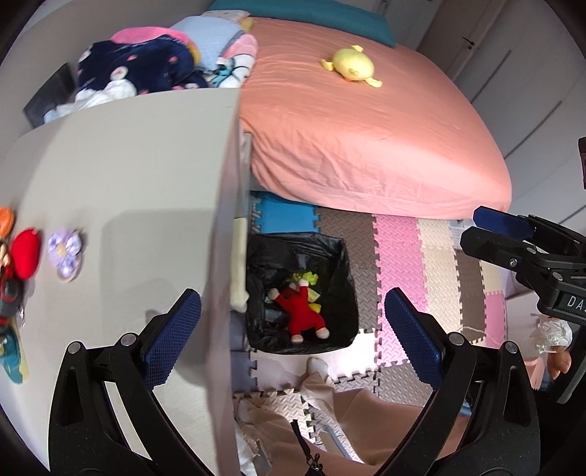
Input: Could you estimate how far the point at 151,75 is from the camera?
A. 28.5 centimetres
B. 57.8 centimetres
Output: A
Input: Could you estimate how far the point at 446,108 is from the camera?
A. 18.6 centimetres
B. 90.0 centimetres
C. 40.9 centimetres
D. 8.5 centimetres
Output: B
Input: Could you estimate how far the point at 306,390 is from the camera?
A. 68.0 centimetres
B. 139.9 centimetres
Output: A
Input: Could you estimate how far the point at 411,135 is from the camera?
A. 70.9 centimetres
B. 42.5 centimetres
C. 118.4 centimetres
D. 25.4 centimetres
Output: A
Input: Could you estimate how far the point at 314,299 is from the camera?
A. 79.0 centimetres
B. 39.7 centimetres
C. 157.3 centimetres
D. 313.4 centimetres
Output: A
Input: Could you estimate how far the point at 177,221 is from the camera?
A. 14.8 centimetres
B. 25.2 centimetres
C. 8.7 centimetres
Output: A
